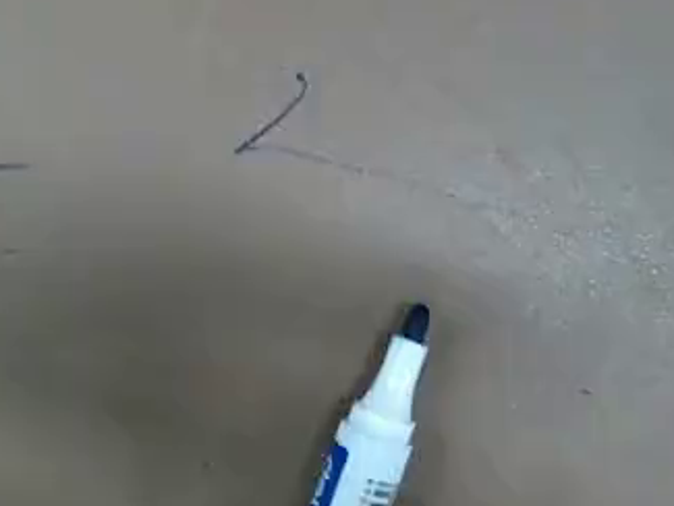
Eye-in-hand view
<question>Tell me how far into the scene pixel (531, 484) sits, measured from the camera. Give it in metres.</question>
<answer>0.157</answer>
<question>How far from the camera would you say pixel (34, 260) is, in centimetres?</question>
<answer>16.7</answer>
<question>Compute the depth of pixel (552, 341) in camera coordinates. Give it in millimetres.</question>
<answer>158</answer>
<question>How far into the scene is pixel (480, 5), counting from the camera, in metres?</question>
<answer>0.162</answer>
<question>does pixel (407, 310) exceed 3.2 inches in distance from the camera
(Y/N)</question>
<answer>Y</answer>
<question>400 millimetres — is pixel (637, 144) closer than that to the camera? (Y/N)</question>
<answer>Y</answer>
